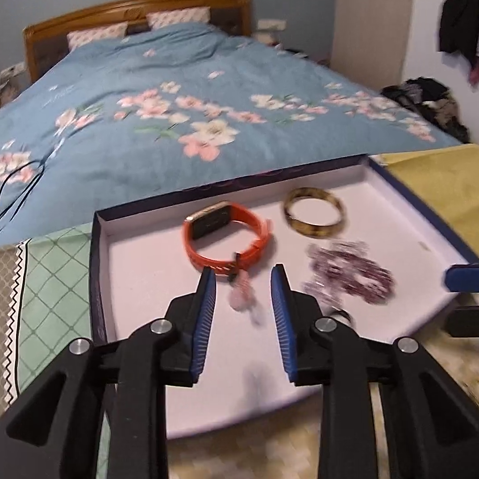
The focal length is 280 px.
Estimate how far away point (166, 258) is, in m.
0.21
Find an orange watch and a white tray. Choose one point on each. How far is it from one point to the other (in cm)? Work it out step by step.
Orange watch: pixel (215, 217), depth ≈ 22.7 cm
White tray: pixel (141, 267), depth ≈ 20.7 cm
Difference in the image plane ≈ 7.2 cm
Depth difference = 22.7 − 20.7 = 2.0 cm
Distance = √(difference in the image plane² + depth difference²) = √(7.2² + 2.0²) = 7.5 cm
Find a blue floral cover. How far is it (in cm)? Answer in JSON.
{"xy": [151, 134], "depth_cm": 47.6}
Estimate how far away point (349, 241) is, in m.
0.23
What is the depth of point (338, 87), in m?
0.93
